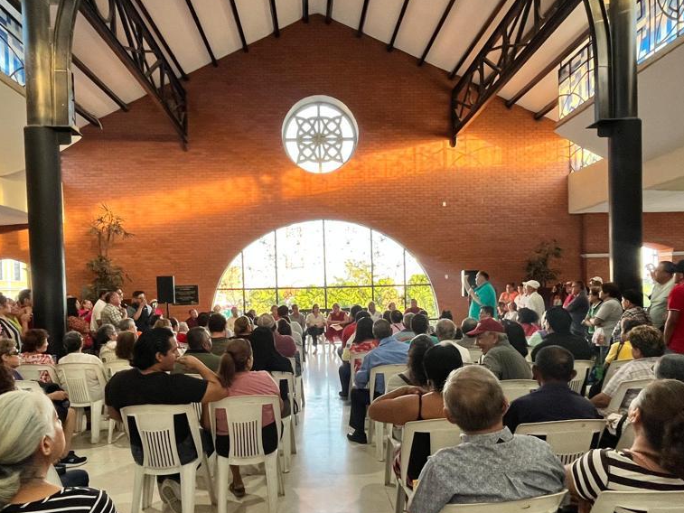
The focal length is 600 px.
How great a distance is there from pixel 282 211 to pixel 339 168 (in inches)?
64.1

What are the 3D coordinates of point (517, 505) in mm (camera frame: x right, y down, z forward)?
(480, 685, 1612)

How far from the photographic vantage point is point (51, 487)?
1.48 metres

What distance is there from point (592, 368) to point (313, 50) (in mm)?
11118

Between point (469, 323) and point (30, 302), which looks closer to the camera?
point (469, 323)

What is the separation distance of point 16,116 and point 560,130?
9.06 m

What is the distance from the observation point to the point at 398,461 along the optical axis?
2893 mm

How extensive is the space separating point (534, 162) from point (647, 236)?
121 inches

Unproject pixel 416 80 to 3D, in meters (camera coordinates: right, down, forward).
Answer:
(1.69, -3.95, 14.11)

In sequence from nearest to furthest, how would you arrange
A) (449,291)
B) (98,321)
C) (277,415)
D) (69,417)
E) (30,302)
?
(69,417) < (277,415) < (30,302) < (98,321) < (449,291)

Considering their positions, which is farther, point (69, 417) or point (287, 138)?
point (287, 138)

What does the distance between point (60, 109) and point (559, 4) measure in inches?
246

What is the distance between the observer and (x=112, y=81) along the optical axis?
12.4 metres

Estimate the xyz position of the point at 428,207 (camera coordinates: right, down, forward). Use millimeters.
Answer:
(1959, -1081, 13876)

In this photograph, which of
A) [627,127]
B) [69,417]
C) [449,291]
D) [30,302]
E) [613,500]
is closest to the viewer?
[613,500]

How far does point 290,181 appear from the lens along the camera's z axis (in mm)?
13832

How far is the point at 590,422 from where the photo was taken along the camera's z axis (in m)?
2.47

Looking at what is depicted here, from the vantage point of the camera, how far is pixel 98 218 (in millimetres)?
13281

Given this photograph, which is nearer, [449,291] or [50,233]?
[50,233]

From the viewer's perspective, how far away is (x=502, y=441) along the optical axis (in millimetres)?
1752

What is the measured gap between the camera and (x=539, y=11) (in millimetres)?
9777

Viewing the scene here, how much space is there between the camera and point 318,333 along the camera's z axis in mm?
12833

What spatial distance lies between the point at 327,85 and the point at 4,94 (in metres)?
7.28
